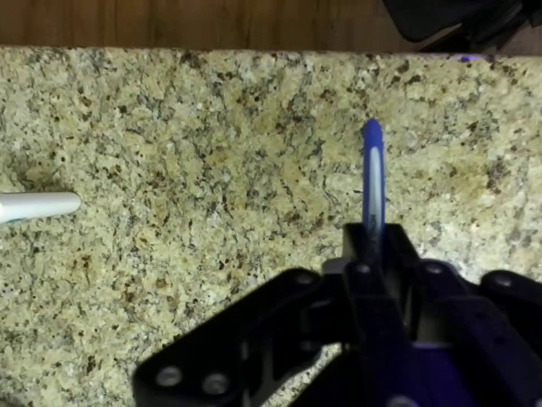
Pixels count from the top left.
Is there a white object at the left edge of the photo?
Yes, there is.
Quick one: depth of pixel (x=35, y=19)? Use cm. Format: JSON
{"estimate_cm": 143.1}
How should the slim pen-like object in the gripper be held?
Gently but firmly, around its body.
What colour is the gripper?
The gripper is black.
